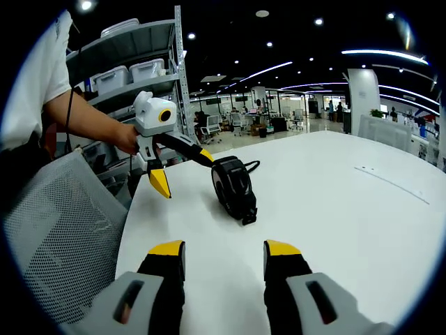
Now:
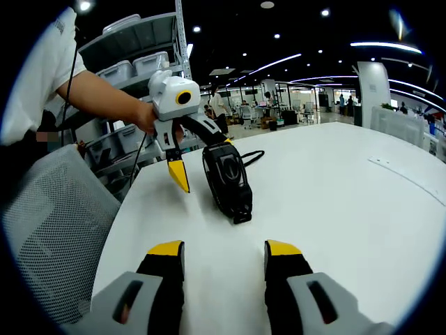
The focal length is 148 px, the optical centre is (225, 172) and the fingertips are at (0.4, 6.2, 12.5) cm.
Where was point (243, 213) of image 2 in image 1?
[250, 215]
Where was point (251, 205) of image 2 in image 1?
[256, 209]
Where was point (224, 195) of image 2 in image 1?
[234, 201]
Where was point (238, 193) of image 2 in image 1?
[245, 200]
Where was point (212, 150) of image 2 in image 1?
[223, 164]
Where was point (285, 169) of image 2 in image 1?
[280, 177]
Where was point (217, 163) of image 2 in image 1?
[229, 175]
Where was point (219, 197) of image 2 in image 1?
[229, 203]
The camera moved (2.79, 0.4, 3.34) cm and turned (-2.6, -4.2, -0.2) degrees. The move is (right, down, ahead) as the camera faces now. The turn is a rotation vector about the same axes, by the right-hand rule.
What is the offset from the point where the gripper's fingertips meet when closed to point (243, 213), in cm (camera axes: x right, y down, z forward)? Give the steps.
Same point in image 1: (250, 215)
Lens distortion: small
Corrected for the turn = (250, 215) rotated by (2.6, 4.2, 0.2) degrees = (261, 208)
Parallax in x = 261 - 243 = 18 px
Pixels from centre = 261 - 225 = 36 px
Depth = (focal length * move right - pixels from centre * move ahead) / parallax = (148 * 2.79 - 36 * 3.34) / 18 = (412.92 - 120.24) / 18 = 292.68 / 18 = 16.3 cm
Right of the camera = (x - centre x) * depth / focal length = (243 - 225) * 16.3 / 148 = 2.0 cm
Down from the camera = (y - centre y) * depth / focal length = (213 - 172) * 16.3 / 148 = 4.5 cm
Offset = (right, down, depth) - fingertips = (2.0, 4.5, 16.3) - (0.4, 6.2, 12.5) = (1.6, -1.7, 3.8) cm
Between the fingers? no
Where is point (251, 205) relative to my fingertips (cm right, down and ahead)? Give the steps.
Same point in image 1: (256, 209)
Lens distortion: small
Corrected for the turn = (256, 209) rotated by (2.6, 4.2, 0.2) degrees = (267, 203)
Parallax in x = 267 - 251 = 16 px
Pixels from centre = 267 - 225 = 42 px
Depth = (focal length * move right - pixels from centre * move ahead) / parallax = (148 * 2.79 - 42 * 3.34) / 16 = (412.92 - 140.28) / 16 = 272.64 / 16 = 17.0 cm
Right of the camera: about 3.2 cm
Down from the camera: about 3.9 cm
Offset = (right, down, depth) - fingertips = (3.2, 3.9, 17.0) - (0.4, 6.2, 12.5) = (2.8, -2.3, 4.5) cm
Between the fingers? no
